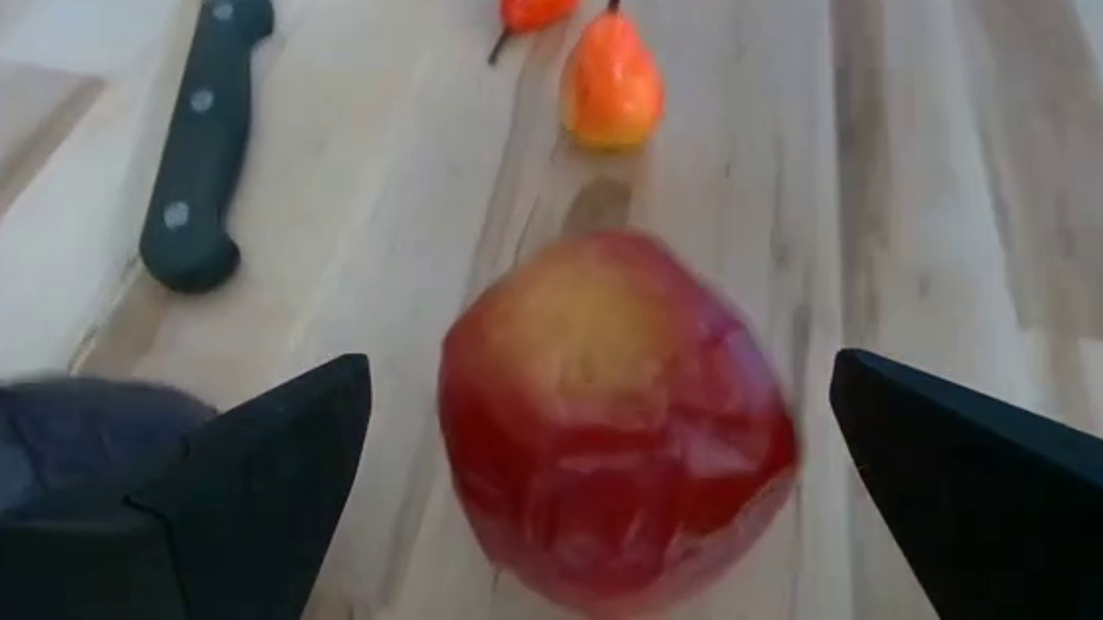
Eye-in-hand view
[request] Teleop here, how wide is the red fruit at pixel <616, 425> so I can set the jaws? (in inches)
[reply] approx. 2.0 inches
